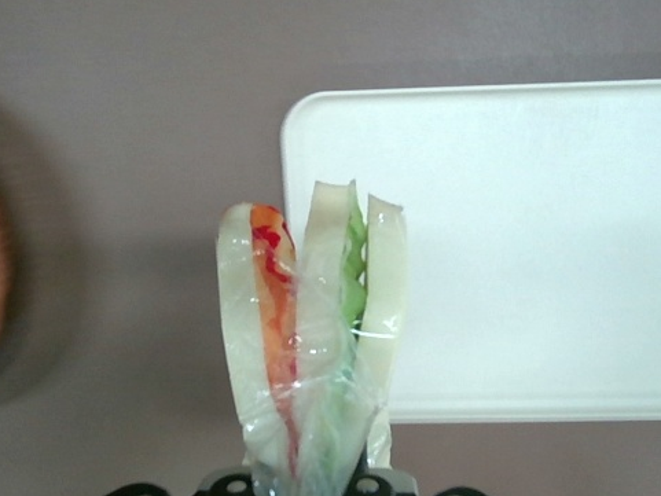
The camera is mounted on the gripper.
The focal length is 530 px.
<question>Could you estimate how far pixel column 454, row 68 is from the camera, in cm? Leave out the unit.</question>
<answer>39</answer>
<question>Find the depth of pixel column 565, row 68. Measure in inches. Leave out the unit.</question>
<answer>15</answer>
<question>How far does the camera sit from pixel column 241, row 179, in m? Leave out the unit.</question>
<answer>0.42</answer>
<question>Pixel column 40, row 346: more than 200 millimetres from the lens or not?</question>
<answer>Yes</answer>
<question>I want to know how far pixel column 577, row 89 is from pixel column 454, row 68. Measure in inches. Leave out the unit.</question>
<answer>4</answer>
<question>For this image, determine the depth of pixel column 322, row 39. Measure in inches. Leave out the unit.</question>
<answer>15</answer>
